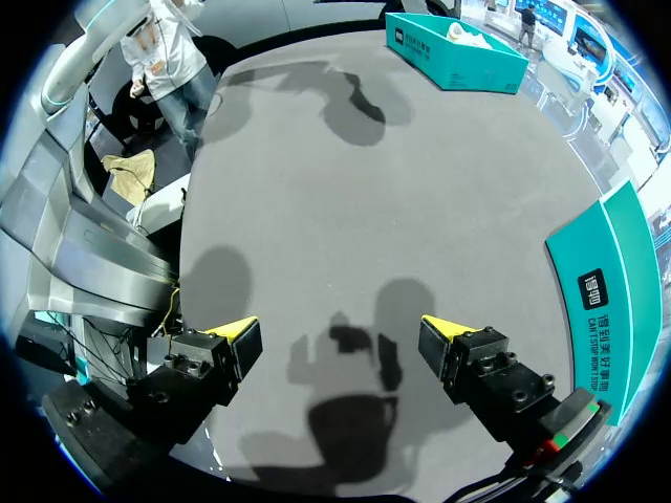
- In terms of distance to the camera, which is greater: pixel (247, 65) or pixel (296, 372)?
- Pixel (247, 65).
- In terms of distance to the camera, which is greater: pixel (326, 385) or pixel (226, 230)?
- Pixel (226, 230).
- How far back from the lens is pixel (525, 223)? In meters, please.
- 0.267 m.
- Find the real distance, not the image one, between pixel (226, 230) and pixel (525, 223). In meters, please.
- 0.492 m.
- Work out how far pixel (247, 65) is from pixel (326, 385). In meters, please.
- 1.021 m.
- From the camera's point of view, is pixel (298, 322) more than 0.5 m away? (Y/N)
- N.
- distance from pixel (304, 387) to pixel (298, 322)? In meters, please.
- 0.087 m.
